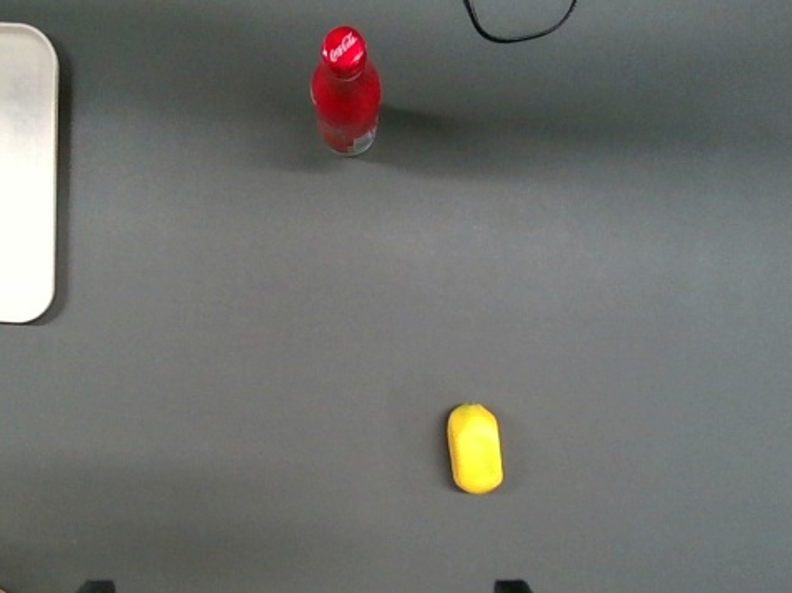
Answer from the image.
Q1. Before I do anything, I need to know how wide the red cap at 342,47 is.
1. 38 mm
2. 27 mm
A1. 2. 27 mm

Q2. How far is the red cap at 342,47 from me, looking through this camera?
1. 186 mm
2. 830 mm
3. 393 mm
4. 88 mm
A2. 3. 393 mm

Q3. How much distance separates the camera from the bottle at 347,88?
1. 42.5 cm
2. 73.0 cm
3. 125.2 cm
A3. 1. 42.5 cm

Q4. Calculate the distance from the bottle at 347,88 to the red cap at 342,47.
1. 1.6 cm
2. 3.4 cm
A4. 2. 3.4 cm

